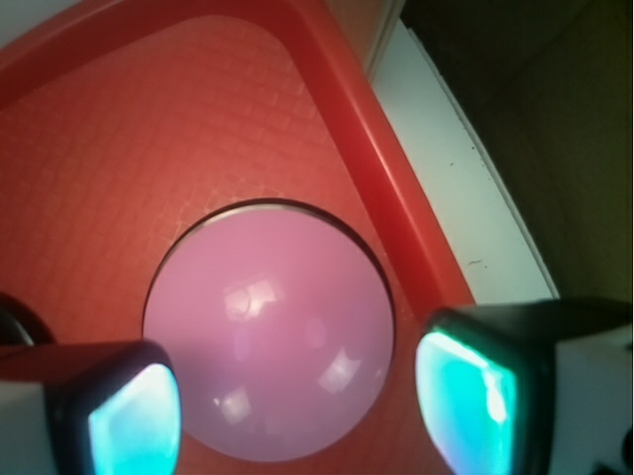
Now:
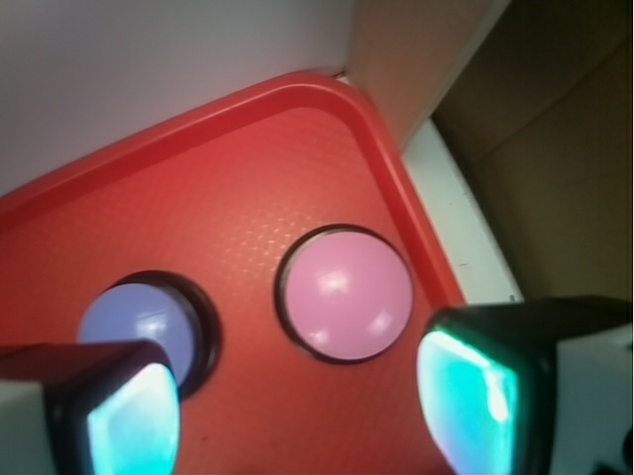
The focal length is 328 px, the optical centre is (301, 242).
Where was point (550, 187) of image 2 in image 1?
[621, 127]
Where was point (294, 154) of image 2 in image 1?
[194, 85]
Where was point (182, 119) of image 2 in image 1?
[15, 38]
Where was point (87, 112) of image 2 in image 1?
out of view
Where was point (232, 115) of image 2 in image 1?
[91, 25]
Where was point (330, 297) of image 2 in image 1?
[230, 339]
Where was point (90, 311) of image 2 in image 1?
out of view
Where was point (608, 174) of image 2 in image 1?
out of view
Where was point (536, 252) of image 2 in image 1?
[587, 239]
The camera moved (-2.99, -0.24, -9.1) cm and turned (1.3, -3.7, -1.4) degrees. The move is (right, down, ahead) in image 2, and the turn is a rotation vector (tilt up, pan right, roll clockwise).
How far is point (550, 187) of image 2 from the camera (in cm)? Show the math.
In image 1: (621, 127)
Lens distortion: too large to triangulate
Depth ≈ 18.3 cm
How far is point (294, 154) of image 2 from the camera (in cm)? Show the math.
In image 1: (194, 85)
Lens distortion: small
With the camera's turn undone = (194, 85) rotated by (-1.3, 3.7, 1.4) degrees = (222, 95)
Disparity in x = 222 − 294 = -72 px
Pixels from centre = 222 − 301 = -79 px
Depth = (focal length × move right − pixels from centre × move ahead) / disparity = (328 × (-2.99) − (-79) × (-9.1)) / (-72) = (-980.72 − 718.9) / (-72) = -1699.62 / (-72) = 23.6 cm
